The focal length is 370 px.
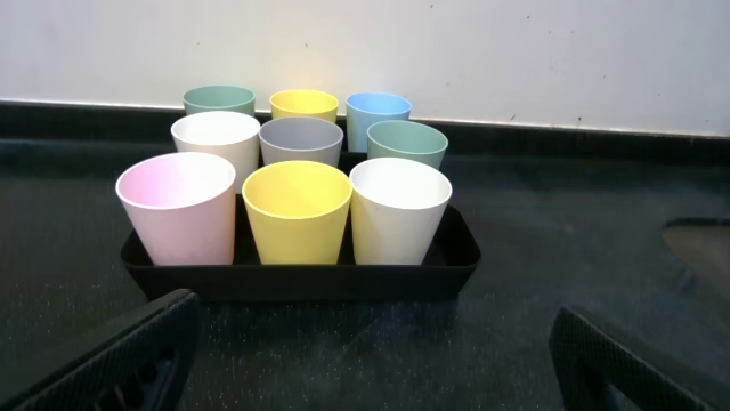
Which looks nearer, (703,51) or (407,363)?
(407,363)

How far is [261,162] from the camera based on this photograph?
0.369 meters

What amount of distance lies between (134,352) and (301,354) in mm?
194

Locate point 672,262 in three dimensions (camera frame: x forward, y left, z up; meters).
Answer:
(0.381, -0.328, -0.058)

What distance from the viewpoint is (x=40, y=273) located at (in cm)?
29.3

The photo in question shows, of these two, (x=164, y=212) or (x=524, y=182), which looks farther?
(x=524, y=182)

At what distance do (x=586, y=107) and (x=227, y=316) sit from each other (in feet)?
1.802

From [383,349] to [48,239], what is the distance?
31.2 cm

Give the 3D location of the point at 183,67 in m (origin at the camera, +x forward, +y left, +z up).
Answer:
(0.468, 0.222, 0.176)

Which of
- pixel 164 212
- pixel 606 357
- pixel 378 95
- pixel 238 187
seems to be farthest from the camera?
pixel 378 95

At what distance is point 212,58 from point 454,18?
30.7cm

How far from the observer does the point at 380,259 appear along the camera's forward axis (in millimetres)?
290

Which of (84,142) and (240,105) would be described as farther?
(84,142)

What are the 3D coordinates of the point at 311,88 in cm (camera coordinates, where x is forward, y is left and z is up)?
(49.6, 6.0, 15.8)

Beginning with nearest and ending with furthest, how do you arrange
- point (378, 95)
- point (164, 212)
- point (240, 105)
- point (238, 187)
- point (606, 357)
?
point (606, 357)
point (164, 212)
point (238, 187)
point (240, 105)
point (378, 95)

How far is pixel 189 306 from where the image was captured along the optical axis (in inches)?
3.74

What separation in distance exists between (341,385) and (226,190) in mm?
150

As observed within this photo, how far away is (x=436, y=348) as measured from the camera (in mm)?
265

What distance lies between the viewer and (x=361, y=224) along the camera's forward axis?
10.96 inches

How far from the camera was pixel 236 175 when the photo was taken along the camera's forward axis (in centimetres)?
34.0

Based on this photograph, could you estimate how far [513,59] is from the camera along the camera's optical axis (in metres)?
0.489

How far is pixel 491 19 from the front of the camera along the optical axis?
18.07 inches

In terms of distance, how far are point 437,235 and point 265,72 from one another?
1.006 ft
